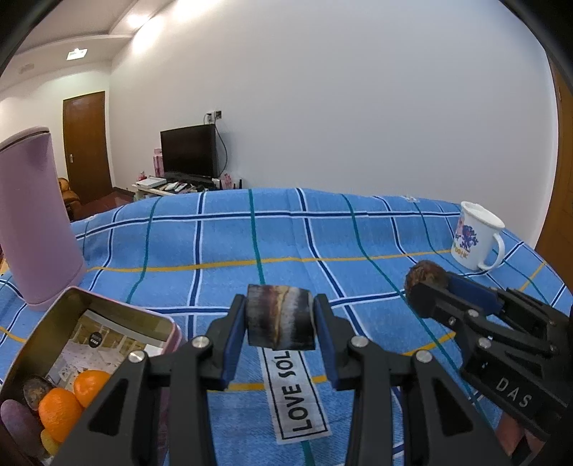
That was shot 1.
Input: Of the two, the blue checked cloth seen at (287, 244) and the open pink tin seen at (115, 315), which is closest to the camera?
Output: The open pink tin
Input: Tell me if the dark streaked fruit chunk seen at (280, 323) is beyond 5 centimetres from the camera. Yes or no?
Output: Yes
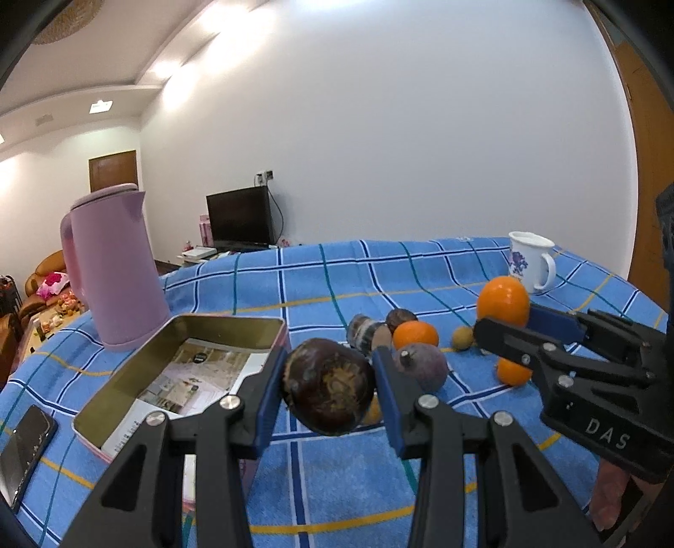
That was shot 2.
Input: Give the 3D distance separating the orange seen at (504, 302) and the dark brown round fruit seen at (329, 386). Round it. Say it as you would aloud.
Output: Ten centimetres
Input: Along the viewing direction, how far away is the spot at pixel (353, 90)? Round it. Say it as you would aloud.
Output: One hundred twenty-three centimetres
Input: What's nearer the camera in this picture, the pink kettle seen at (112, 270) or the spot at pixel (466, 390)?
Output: The spot at pixel (466, 390)
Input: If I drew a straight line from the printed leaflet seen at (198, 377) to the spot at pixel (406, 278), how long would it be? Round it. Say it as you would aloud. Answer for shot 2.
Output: Thirty-six centimetres
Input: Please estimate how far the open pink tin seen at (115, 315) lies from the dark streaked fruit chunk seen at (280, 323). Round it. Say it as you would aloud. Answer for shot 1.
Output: Seventeen centimetres
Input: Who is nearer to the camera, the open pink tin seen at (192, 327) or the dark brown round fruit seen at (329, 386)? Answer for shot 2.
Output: The dark brown round fruit
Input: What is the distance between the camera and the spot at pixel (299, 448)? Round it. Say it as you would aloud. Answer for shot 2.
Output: Seventeen centimetres
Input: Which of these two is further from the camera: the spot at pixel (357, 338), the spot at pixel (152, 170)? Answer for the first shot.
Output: The spot at pixel (152, 170)
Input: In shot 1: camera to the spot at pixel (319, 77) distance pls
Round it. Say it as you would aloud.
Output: One hundred four centimetres
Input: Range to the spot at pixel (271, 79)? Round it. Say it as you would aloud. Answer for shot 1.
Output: One hundred seventeen centimetres
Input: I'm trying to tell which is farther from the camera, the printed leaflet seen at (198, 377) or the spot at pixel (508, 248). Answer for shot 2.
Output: The spot at pixel (508, 248)
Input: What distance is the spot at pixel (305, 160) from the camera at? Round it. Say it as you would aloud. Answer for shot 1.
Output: One hundred thirty-four centimetres
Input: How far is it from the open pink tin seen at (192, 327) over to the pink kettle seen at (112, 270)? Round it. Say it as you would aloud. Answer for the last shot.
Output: Fifteen centimetres
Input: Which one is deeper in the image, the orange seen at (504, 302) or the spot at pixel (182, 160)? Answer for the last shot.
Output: The spot at pixel (182, 160)
